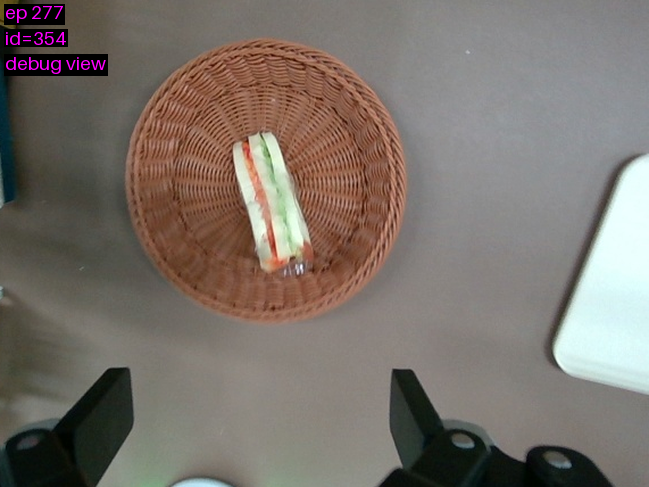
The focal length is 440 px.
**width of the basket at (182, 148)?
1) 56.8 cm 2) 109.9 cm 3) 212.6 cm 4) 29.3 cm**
4

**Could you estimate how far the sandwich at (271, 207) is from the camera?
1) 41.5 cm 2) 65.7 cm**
1

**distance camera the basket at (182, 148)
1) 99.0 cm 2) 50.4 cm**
2

